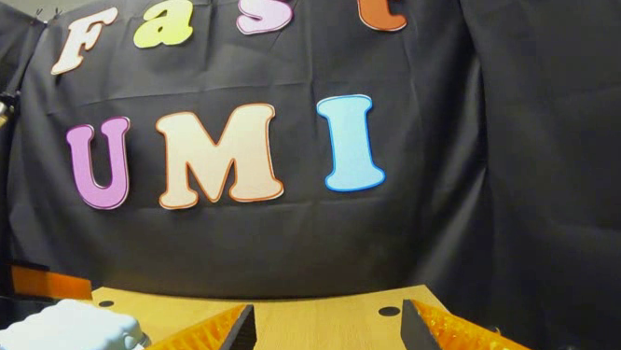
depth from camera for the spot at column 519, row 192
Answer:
70.4 cm
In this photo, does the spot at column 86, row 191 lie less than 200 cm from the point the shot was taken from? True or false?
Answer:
True
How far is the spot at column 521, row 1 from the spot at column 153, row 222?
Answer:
138.8 cm
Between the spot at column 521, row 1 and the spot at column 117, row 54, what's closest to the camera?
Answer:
The spot at column 521, row 1
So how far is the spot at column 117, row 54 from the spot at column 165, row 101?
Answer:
36.8 cm
